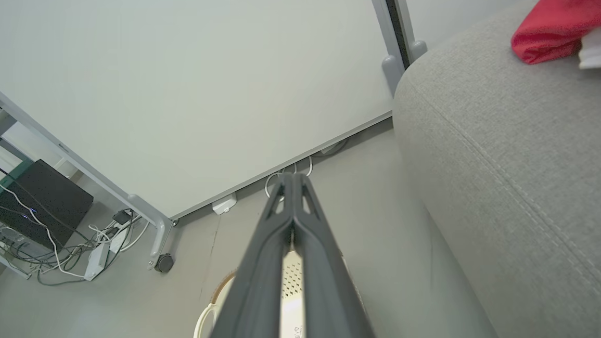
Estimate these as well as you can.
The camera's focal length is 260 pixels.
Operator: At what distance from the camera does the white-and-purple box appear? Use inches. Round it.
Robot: Not in frame.
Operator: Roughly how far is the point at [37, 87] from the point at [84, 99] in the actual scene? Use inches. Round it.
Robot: 5 in.
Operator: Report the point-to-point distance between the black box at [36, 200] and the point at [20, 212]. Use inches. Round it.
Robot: 7 in.
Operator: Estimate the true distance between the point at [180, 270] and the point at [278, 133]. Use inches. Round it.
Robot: 23 in.
